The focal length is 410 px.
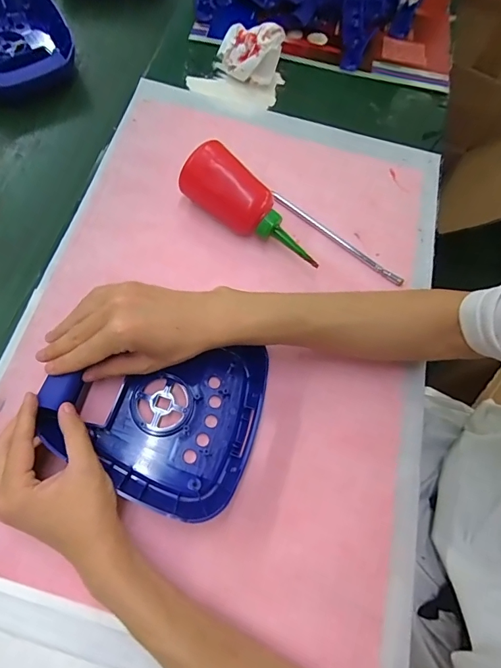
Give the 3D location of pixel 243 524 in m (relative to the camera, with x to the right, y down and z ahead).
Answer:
(-0.009, 0.162, 0.355)

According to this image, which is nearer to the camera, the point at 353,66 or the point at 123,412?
the point at 123,412

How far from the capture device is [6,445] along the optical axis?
28.3 centimetres

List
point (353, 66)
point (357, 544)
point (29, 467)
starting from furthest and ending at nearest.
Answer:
point (353, 66) → point (357, 544) → point (29, 467)

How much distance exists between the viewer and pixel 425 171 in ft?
1.778

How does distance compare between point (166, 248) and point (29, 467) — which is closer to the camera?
point (29, 467)

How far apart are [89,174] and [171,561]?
1.365 feet

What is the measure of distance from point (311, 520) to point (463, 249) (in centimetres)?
155.1

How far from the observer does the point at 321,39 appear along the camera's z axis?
0.590 meters

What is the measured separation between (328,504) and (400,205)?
0.349 metres

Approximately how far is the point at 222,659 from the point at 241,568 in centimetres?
6.7

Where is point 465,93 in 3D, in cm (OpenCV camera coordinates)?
(50.7, -58.0, 104.4)

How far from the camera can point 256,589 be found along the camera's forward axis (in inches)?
13.04

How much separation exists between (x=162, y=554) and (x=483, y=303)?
330 millimetres

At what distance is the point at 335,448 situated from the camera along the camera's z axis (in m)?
0.390

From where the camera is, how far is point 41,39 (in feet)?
1.800

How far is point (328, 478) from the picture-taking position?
38.1cm

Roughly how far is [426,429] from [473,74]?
2.991ft

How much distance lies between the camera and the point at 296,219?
47.8cm

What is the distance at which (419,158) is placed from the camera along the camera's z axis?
547mm

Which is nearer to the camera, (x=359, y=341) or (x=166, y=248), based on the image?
(x=359, y=341)

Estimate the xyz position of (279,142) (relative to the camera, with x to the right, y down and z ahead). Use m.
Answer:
(0.032, -0.239, 0.512)

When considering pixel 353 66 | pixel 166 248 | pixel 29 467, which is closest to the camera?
pixel 29 467
